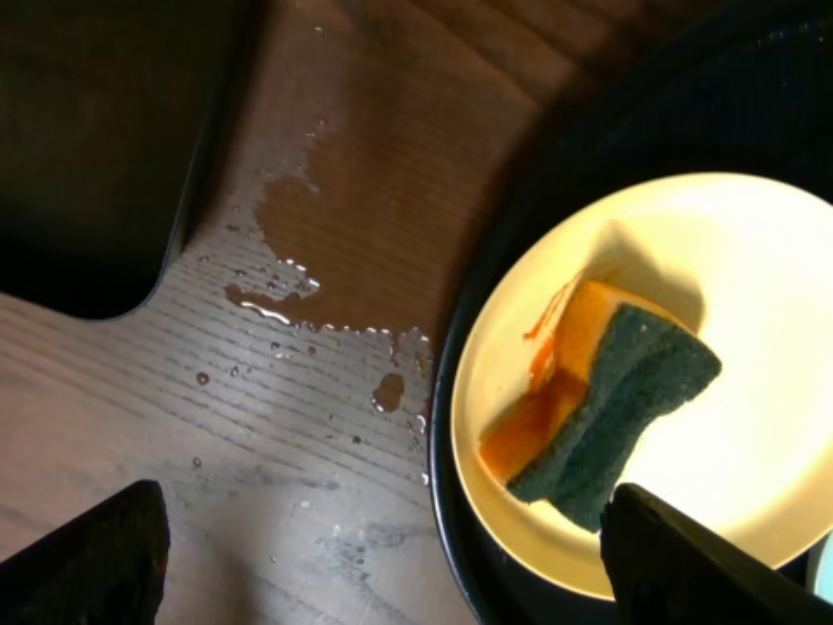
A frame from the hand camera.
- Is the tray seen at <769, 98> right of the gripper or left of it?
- right
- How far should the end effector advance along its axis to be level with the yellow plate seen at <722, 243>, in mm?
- around 142 millimeters
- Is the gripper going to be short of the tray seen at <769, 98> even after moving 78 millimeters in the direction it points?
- yes
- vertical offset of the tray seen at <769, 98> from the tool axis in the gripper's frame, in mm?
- up: 53 millimeters
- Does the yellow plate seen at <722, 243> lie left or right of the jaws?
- right
